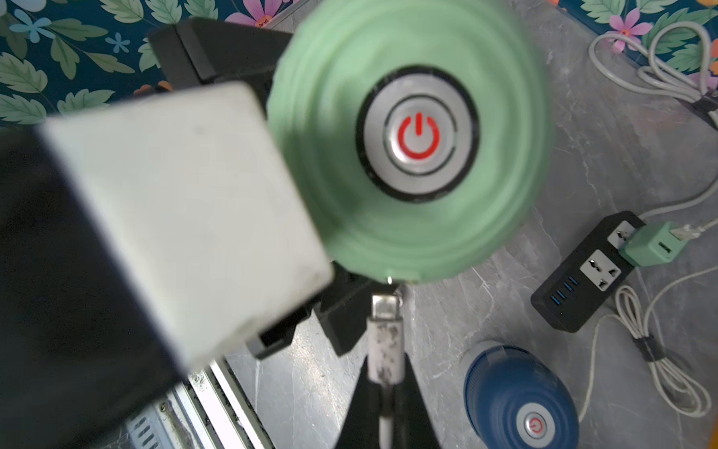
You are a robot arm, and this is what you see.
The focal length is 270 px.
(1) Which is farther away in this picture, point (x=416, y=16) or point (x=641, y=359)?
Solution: point (x=641, y=359)
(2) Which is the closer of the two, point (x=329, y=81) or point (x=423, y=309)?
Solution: point (x=329, y=81)
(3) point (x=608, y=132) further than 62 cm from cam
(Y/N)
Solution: N
